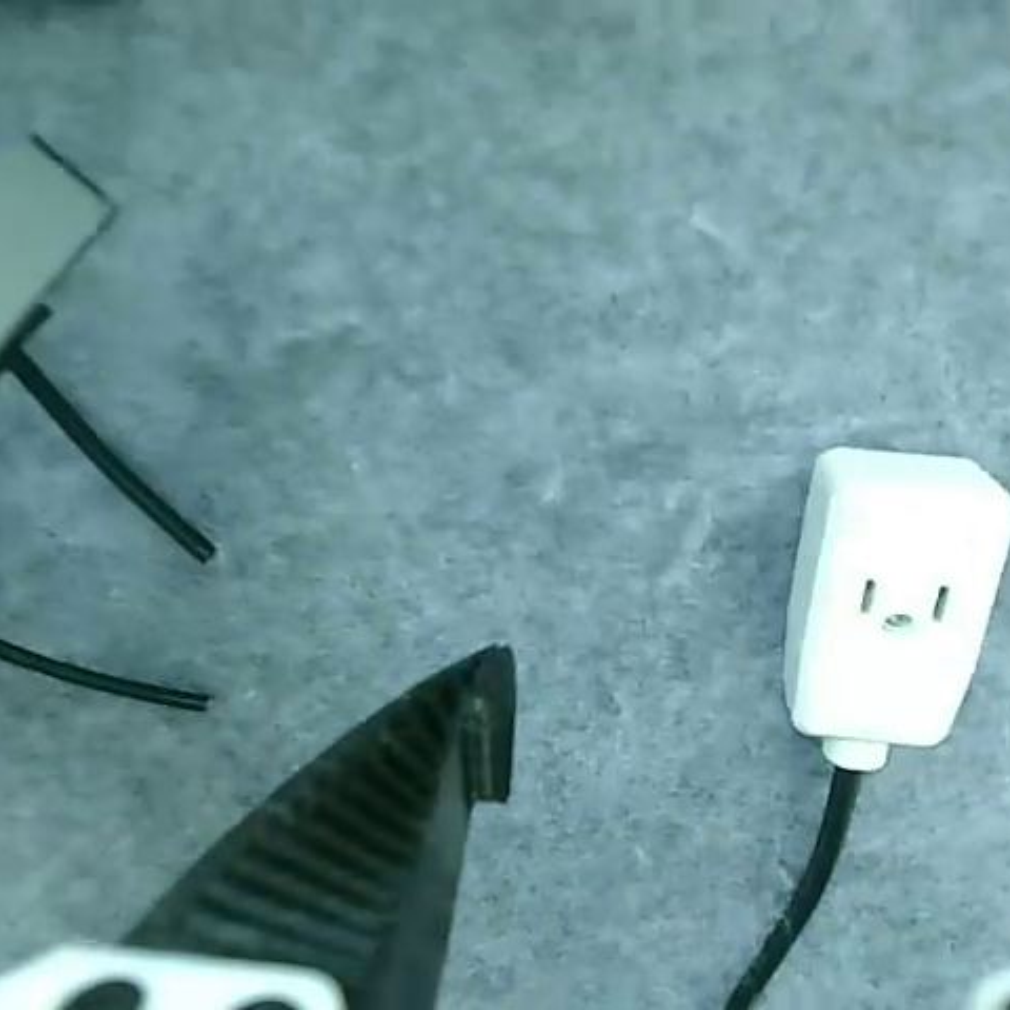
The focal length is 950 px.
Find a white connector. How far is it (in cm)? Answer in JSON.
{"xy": [907, 535], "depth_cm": 15.0}
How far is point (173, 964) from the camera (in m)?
0.075
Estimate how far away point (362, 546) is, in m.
0.179
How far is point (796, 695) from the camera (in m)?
0.165
